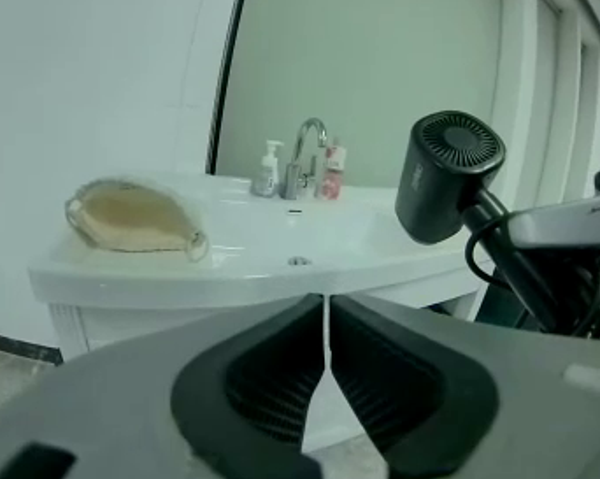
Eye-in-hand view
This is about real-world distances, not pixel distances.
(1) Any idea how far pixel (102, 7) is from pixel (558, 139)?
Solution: About 301.2 centimetres.
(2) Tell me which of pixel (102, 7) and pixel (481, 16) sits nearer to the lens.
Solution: Pixel (102, 7).
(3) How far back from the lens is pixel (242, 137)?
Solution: About 89.0 centimetres.
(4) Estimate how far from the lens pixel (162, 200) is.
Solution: About 45.4 centimetres.
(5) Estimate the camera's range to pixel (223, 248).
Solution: About 74.4 centimetres.
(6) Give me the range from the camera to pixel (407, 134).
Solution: About 111.1 centimetres.
